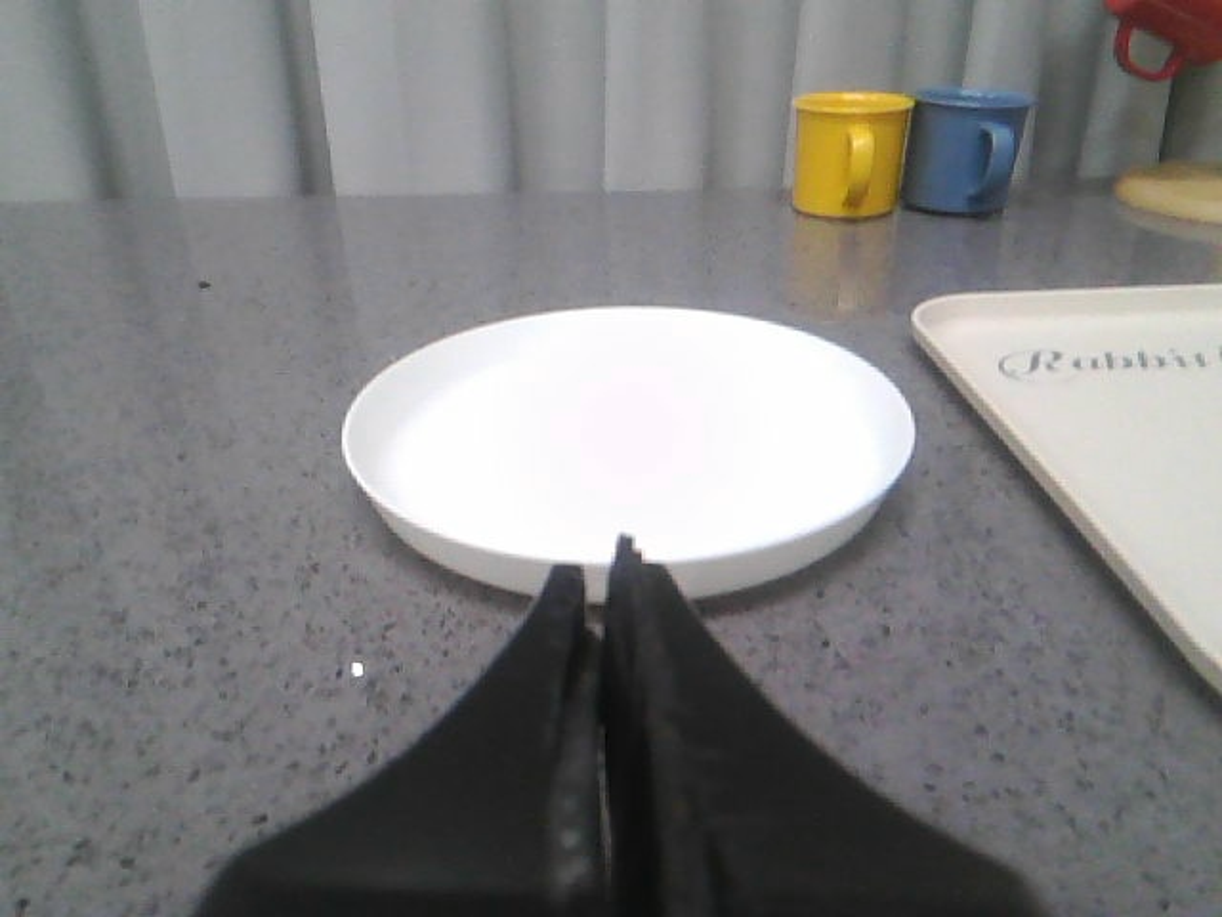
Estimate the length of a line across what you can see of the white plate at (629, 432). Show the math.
True size ≈ 16.5 cm
Edge pixels: (342, 455), (913, 455)
Size in the image = 913 − 342 = 571 px
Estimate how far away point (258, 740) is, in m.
0.204
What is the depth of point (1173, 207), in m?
0.595
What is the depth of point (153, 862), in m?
0.176
